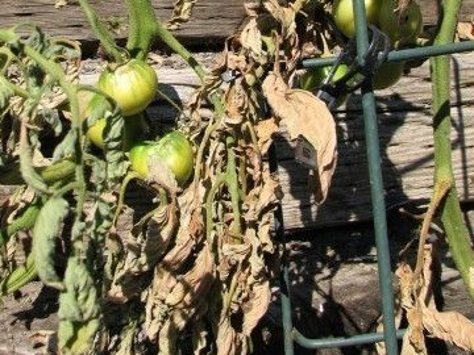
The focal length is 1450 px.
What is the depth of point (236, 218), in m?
1.33
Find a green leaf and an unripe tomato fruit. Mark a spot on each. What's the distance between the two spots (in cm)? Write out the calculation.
Green leaf: pixel (78, 316), depth ≈ 112.7 cm
Unripe tomato fruit: pixel (166, 154), depth ≈ 137.5 cm
Difference across the image ≈ 12.5 cm
Depth difference = 137.5 - 112.7 = 24.8 cm
Total distance = √(difference across the image² + depth difference²) = √(12.5² + 24.8²) = 27.8 cm
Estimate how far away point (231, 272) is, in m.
1.33
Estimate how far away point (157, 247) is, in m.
1.31
